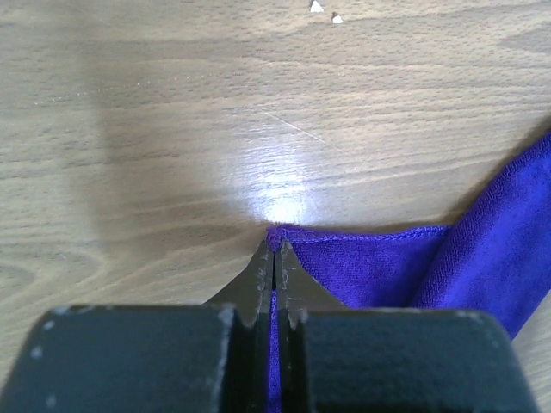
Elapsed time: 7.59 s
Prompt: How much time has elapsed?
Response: 7.59 s

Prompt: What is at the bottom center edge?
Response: Black gripper fingers

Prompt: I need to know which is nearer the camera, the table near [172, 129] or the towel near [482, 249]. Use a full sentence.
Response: In the comparison between the table near [172, 129] and the towel near [482, 249], the closer to the camera is the table.

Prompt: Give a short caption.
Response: Robot gripper at the edge of a fabric

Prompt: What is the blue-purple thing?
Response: A piece of cloth

